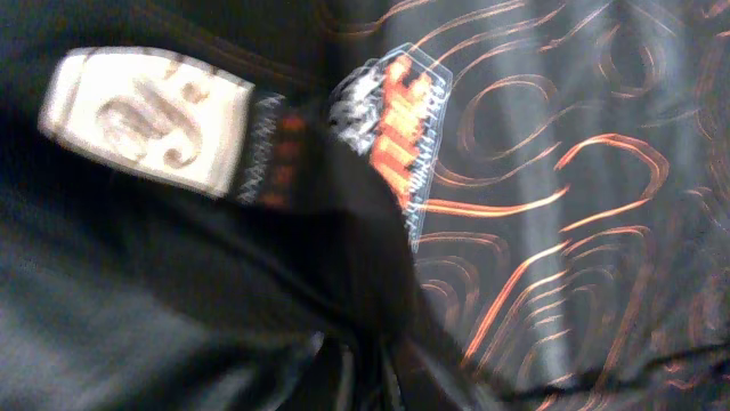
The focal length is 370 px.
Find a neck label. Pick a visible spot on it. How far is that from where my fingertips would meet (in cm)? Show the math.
Where the fingertips would meet: at (365, 337), depth ≈ 9.5 cm
Neck label: at (149, 120), depth ≈ 10.0 cm
Forward = object depth - fingertip depth = 10.0 - 9.5 = 0.5 cm
Right of the fingertips ≈ -5.8 cm
Down from the fingertips ≈ -5.7 cm
Total distance = √(forward² + right² + down²) = √(0.5² + (-5.8)² + (-5.7)²) = 8.1 cm
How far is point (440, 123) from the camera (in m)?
0.148
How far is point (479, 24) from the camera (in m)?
0.151
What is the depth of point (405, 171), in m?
0.143
